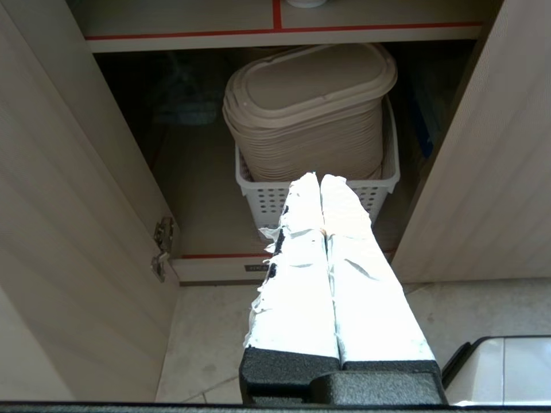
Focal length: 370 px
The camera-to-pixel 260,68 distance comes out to 54.0 cm.
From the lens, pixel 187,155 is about 91.5 cm away.
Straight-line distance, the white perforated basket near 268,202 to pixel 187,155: 36.8 cm.
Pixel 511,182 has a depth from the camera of 46.6 cm.
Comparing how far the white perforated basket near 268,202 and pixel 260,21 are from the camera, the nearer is pixel 260,21.
